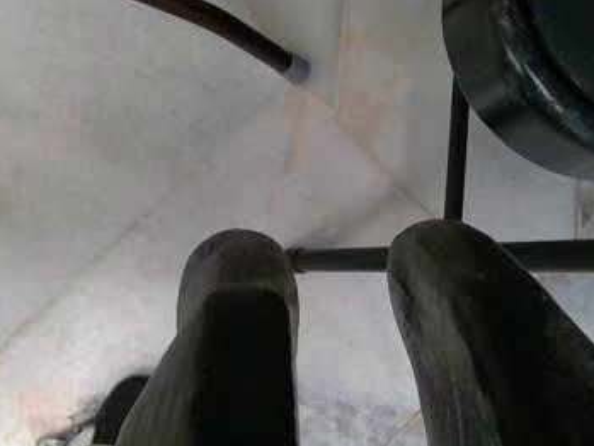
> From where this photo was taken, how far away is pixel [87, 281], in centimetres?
It's about 64.1 centimetres away.
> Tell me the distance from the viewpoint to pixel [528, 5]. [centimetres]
Looks like 27.6 centimetres.
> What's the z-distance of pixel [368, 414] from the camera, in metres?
Estimated at 0.674 metres.
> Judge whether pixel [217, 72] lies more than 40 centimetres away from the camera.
Yes.
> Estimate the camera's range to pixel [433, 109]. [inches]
The camera is 27.7 inches from pixel [433, 109].
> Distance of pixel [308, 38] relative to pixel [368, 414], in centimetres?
roughly 37.8 centimetres
